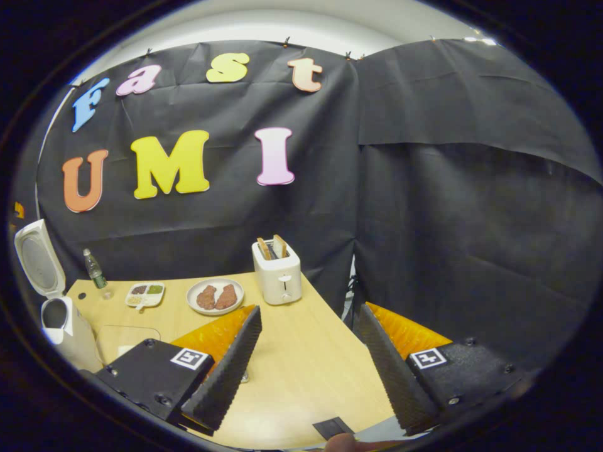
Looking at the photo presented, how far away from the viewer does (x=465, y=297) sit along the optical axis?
20.34 inches

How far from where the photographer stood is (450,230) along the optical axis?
1.928ft

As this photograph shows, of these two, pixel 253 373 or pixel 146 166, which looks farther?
pixel 146 166

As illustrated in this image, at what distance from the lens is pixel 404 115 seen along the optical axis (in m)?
0.665

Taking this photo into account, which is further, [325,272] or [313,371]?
[325,272]

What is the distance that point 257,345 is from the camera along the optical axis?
41.4 centimetres

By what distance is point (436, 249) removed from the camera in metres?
0.647

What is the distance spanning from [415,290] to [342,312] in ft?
2.325

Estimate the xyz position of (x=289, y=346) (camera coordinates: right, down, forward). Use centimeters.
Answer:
(-3.1, 33.5, 41.8)

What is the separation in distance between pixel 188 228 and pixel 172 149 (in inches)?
15.68

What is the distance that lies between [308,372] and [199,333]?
38.5 centimetres

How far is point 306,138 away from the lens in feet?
2.865

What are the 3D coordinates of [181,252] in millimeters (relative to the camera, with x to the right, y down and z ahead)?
(-535, 129, 781)

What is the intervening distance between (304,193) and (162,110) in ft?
2.741

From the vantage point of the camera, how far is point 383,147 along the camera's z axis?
81.9 cm

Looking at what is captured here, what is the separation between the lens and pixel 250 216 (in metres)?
0.881

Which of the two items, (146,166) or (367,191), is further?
(367,191)

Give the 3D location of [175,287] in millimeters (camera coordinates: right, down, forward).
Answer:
(-480, 260, 629)

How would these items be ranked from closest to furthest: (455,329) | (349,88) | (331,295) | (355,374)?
1. (355,374)
2. (455,329)
3. (349,88)
4. (331,295)

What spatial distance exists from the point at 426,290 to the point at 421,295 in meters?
0.038

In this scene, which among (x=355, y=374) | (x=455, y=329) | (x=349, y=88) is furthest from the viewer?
(x=349, y=88)

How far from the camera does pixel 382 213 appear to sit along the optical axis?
895 mm

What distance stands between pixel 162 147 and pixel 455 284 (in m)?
1.320
